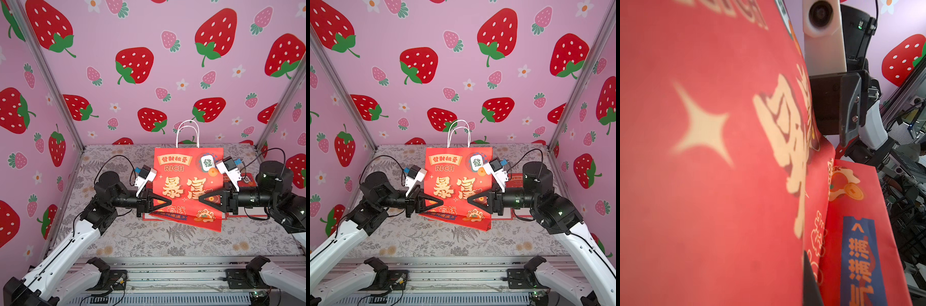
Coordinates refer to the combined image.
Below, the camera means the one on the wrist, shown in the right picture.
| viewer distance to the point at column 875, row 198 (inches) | 5.3 |
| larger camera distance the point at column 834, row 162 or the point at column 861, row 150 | point at column 861, row 150 |
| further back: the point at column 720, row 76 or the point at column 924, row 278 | point at column 924, row 278 |
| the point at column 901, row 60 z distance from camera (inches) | 21.2 |
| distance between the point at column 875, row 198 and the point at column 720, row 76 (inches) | 5.7 |
